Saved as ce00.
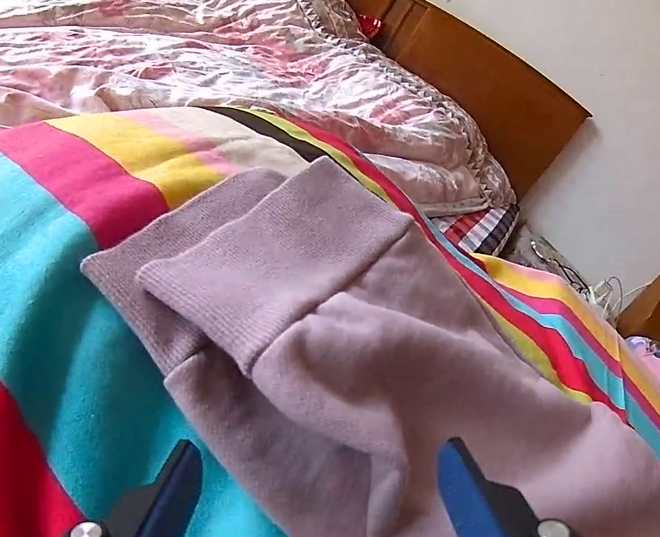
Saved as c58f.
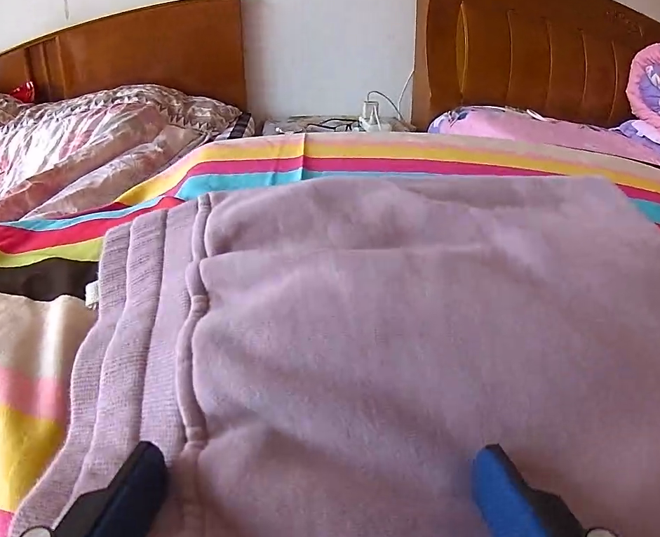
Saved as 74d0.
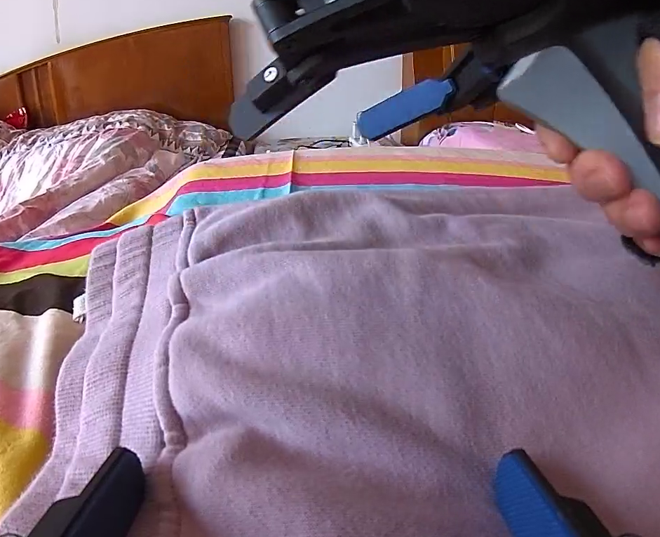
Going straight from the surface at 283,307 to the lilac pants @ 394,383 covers 1.7 inches.
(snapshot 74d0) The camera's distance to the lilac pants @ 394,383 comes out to 4.7 inches.
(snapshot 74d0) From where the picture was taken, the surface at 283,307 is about 5.3 inches away.
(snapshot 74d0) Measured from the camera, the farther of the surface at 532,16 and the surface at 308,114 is the surface at 308,114.
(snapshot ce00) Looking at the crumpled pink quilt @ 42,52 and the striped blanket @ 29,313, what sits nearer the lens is the striped blanket.
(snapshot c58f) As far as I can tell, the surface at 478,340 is 5.2 inches from the camera.
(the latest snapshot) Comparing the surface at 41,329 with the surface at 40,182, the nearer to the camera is the surface at 41,329.
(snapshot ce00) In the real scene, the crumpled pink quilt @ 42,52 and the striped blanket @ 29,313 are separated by 30.6 inches, point to point.
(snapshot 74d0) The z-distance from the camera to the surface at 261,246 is 6.6 inches.
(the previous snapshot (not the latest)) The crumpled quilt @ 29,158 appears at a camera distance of 39.7 inches.
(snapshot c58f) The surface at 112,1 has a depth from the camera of 47.0 inches.
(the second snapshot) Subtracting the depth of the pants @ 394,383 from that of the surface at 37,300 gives 3.7 inches.
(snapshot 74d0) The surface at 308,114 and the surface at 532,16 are 59.6 inches apart.
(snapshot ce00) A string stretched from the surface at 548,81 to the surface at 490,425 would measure 58.6 inches.
